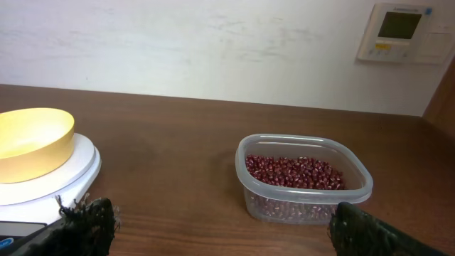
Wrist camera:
How far off is the scale located at (29,205) from the hand's fingertips? (Unit: centimetres)
28.5cm

Identify whether the pale yellow bowl located at (37,129) is left or right of the gripper in the image.
Left

How far ahead of the fingertips, in the direction they point, is the pale yellow bowl located at (37,129)? (Unit: centimetres)
22.8cm

